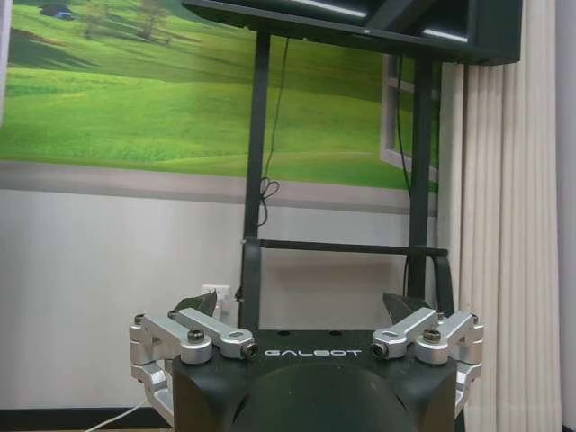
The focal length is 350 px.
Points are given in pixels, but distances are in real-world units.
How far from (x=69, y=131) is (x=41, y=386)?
0.75 m

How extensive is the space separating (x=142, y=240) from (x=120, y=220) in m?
0.09

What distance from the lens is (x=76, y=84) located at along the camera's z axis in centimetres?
104.9

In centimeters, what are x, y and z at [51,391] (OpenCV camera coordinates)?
(-67.1, 49.8, 100.7)

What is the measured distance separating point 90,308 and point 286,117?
835mm

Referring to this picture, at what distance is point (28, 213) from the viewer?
1.01m

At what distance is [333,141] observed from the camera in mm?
1159

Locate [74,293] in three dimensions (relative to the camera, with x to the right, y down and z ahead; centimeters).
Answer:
(-61.6, 22.1, 102.5)

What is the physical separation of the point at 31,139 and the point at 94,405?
0.80m

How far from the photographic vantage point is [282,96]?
1.14 meters

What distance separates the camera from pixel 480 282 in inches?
41.64

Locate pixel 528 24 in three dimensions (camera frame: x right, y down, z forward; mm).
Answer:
(789, -627, 1128)

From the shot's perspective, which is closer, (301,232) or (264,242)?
(264,242)

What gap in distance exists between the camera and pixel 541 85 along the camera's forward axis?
3.681ft

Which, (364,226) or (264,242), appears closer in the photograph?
(264,242)

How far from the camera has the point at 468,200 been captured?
1069 millimetres

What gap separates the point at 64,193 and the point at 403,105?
1116 millimetres

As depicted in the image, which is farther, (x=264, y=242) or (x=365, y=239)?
(x=365, y=239)

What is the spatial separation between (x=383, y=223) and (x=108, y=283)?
883 mm

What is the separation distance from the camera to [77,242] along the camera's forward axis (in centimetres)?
103.2

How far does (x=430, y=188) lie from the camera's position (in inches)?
47.36
